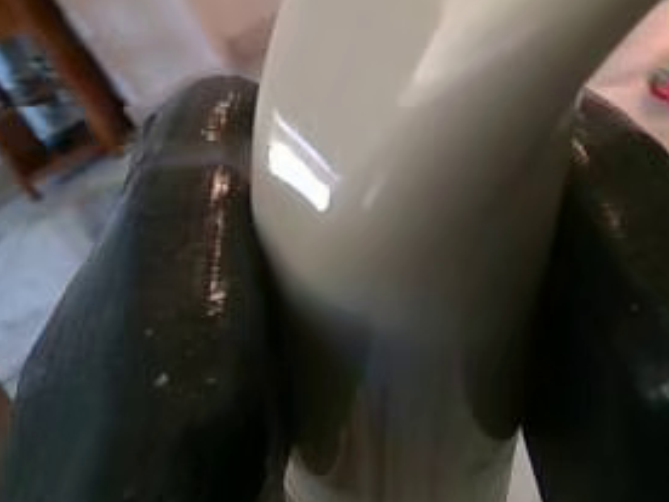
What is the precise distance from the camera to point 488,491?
8.6cm

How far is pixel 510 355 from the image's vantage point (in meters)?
0.07

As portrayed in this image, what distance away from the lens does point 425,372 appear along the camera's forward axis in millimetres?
69

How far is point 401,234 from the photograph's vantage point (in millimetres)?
61

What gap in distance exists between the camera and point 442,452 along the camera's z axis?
77 millimetres

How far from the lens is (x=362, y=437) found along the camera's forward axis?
74mm

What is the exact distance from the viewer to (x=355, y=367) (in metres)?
0.07

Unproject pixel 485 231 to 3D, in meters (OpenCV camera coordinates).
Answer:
(0.009, -0.001, 0.061)

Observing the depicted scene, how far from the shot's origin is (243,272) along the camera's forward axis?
65mm

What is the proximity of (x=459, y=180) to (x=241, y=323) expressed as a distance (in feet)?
0.05

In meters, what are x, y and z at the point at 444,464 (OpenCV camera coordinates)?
(0.008, 0.016, 0.078)

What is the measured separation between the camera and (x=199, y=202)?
0.07m

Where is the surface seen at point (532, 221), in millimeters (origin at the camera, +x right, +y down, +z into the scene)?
(12, -2, 63)
